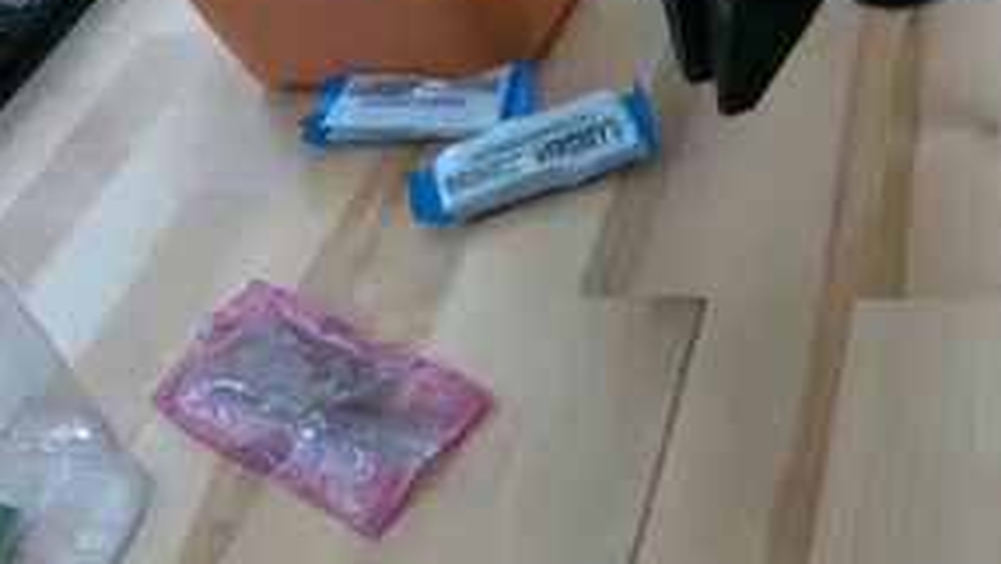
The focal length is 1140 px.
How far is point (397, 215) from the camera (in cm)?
40.1
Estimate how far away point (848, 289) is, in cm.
33.1
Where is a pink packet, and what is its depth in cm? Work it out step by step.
Location: (316, 404)
Edge pixels: (277, 477), (359, 334)
Apparent span = √((359 - 277)² + (477 - 334)²) = 165 px
Physical span ≈ 5.3 cm
Depth = focal length · physical span / apparent span = 1140 · 5.3 / 165 = 36.6 cm
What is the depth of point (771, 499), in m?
0.29
